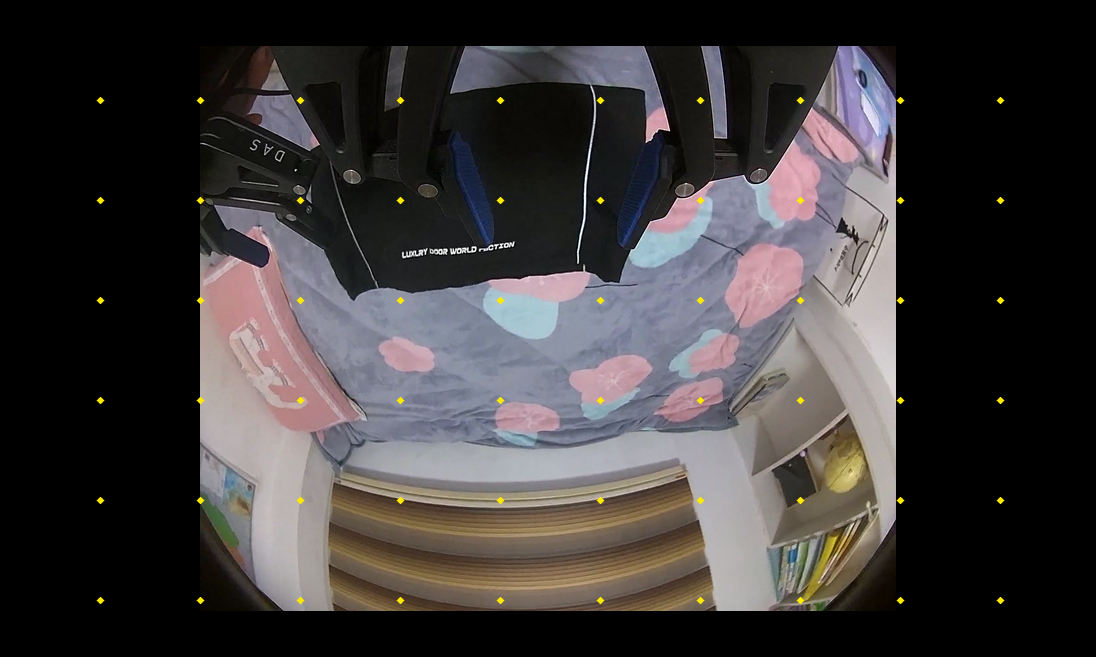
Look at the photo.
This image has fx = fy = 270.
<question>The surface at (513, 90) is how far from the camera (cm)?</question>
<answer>~25.4 centimeters</answer>
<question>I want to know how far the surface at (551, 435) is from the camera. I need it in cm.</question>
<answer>~88.9 centimeters</answer>
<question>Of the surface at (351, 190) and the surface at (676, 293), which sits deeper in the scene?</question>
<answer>the surface at (676, 293)</answer>
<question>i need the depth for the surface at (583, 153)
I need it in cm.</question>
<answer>~31.6 centimeters</answer>
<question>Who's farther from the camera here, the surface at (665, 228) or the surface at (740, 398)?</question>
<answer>the surface at (740, 398)</answer>
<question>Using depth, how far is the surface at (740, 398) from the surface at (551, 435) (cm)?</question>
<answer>~79.4 centimeters</answer>
